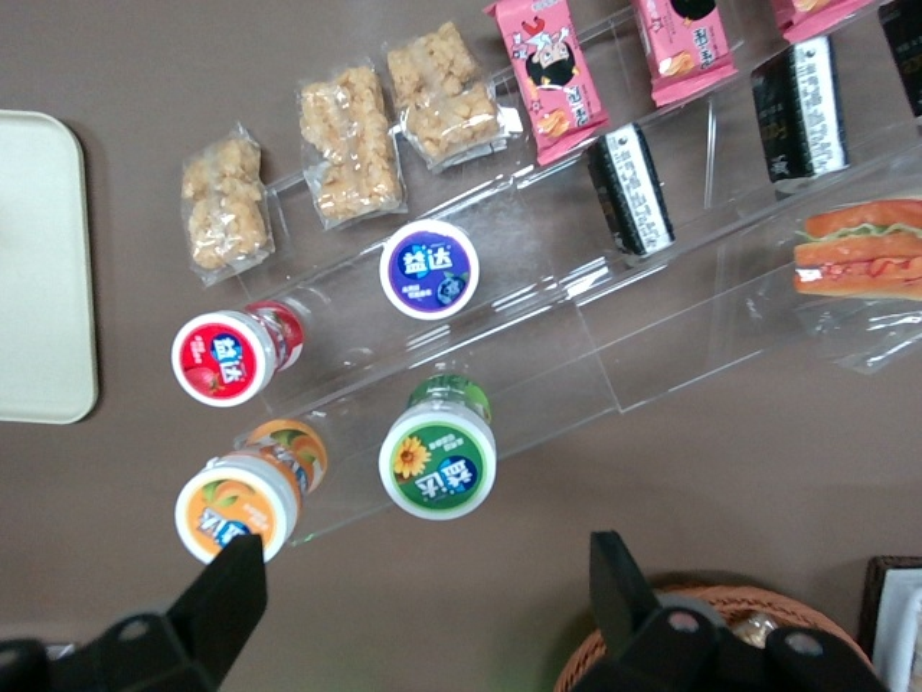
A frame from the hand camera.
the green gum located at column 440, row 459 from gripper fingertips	10.2cm.
